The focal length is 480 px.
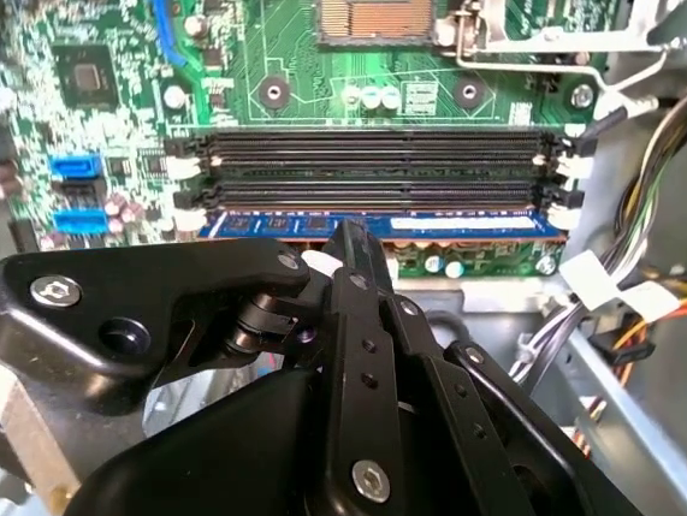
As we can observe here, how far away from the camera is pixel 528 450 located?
0.098 m

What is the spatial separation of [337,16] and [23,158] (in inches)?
5.49

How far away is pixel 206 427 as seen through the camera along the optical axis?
6.7 cm

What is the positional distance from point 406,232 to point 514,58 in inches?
3.01

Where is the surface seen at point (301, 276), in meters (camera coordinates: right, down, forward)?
(-0.010, 0.004, 0.110)

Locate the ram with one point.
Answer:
(377, 225)

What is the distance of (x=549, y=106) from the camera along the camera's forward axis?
18.6cm

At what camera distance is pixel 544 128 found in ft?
0.613

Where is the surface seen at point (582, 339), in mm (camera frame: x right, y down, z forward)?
(98, 34, 196)

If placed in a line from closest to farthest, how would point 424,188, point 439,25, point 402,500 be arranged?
point 402,500 → point 439,25 → point 424,188

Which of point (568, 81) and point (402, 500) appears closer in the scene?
point (402, 500)

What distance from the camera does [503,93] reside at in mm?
183

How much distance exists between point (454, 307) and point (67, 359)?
0.199 metres

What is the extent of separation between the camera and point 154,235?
0.208m

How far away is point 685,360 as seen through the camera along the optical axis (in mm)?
201

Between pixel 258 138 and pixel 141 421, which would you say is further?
pixel 258 138

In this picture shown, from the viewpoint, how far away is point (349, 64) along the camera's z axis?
0.585ft

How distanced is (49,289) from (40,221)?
0.547ft
